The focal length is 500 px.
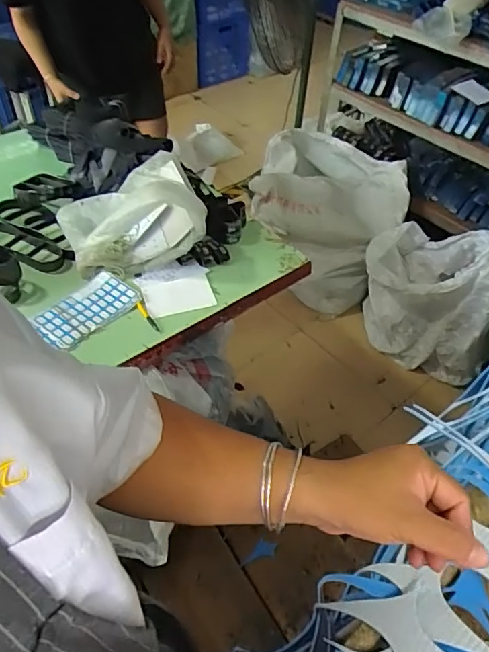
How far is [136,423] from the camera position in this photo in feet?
1.229

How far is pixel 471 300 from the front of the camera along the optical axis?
1642 mm

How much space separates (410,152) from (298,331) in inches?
34.06

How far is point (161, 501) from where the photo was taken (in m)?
0.397

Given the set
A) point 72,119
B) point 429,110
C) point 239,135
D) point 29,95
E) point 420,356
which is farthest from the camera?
point 239,135

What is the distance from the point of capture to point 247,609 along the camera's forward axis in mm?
1261

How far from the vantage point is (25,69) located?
194.0 cm

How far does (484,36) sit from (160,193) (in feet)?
3.761

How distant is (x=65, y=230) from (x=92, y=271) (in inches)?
5.07

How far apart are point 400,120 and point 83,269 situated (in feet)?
4.326

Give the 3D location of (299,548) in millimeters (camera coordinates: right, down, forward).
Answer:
(147, 592, 1337)

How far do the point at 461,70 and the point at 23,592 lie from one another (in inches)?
77.41

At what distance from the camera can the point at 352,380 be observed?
189.1 centimetres

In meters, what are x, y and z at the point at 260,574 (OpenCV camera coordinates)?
(0.043, 0.643, 1.303)

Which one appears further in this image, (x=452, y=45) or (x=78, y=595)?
(x=452, y=45)

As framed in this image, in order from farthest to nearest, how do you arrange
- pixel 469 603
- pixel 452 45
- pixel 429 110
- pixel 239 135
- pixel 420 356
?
pixel 239 135 → pixel 420 356 → pixel 429 110 → pixel 452 45 → pixel 469 603

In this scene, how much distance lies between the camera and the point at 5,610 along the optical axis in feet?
0.623

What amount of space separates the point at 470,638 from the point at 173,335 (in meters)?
0.733

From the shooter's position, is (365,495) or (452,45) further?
(452,45)

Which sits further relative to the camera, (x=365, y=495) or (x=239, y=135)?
(x=239, y=135)

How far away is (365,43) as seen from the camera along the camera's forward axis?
1801 millimetres

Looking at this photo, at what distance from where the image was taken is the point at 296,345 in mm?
1959

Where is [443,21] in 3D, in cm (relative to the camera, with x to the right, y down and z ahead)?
(59.5, -91.0, 150.2)
